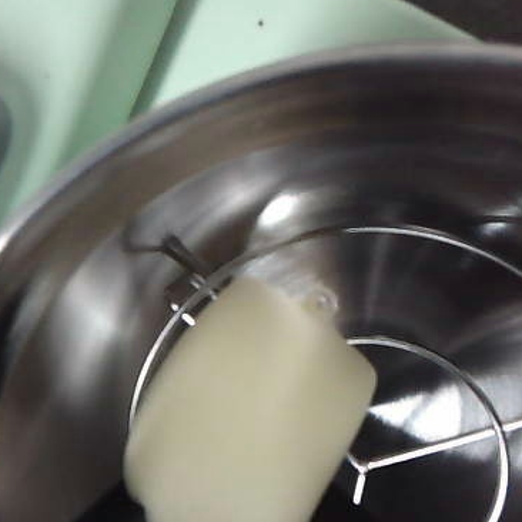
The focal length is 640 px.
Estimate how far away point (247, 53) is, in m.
0.137
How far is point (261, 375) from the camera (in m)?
0.098
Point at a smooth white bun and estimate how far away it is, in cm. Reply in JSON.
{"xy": [246, 449], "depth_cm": 9.6}
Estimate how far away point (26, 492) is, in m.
0.125
